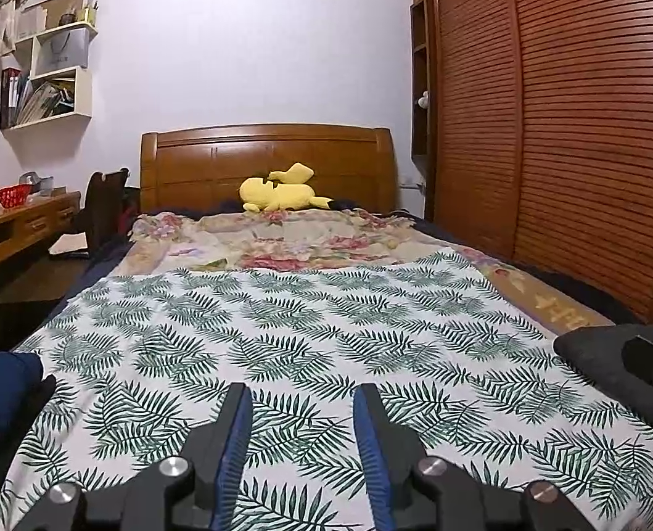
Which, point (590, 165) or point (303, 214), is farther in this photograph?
point (303, 214)

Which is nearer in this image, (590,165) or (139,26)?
(590,165)

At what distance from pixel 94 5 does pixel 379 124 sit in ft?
6.399

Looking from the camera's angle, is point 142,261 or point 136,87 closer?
point 142,261

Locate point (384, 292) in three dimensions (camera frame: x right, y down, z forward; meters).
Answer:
(0.153, 0.069, 0.987)

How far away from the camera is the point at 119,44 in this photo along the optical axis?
1723mm

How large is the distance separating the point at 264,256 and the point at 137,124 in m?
1.308

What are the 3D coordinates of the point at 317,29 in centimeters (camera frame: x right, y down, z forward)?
(-3.1, -143.6, 198.1)

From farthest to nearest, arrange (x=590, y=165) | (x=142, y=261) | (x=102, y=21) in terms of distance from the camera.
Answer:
(x=102, y=21)
(x=142, y=261)
(x=590, y=165)

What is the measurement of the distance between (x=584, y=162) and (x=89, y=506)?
1251 millimetres

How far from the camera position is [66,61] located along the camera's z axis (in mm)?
1511

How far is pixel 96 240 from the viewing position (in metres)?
1.299

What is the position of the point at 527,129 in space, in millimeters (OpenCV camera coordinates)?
(723, -499, 1161)

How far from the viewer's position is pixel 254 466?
0.405m

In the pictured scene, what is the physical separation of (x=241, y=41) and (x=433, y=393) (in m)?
2.139

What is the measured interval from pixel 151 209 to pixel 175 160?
0.303m

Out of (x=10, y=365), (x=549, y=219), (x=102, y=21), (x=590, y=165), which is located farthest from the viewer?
(x=102, y=21)

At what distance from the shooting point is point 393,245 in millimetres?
1471

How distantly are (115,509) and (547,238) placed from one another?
1330 mm

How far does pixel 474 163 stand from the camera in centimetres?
155.9

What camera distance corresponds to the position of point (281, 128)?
6.790 ft

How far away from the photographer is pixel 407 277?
1.112 m

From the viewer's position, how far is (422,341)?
0.731 metres
